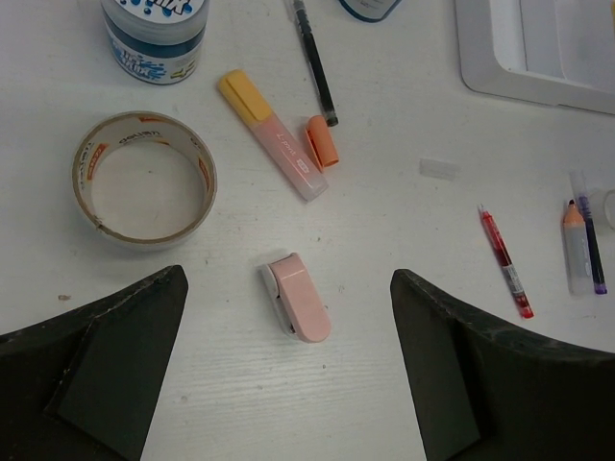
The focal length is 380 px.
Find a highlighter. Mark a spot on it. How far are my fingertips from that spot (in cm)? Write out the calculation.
Where the fingertips would meet: at (286, 276), depth ≈ 14.9 cm
Highlighter: at (274, 134), depth ≈ 29.2 cm
Forward = object depth − fingertip depth = 29.2 − 14.9 = 14.3 cm
Right of the fingertips ≈ -1.5 cm
Down from the fingertips ≈ -9.3 cm
Distance = √(forward² + right² + down²) = √(14.3² + (-1.5)² + (-9.3)²) = 17.1 cm
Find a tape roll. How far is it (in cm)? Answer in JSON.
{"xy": [145, 177], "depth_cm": 27.0}
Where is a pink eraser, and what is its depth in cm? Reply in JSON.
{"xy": [296, 305], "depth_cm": 26.0}
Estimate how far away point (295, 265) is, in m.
0.271
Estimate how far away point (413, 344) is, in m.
0.121
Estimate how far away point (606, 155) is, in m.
0.454
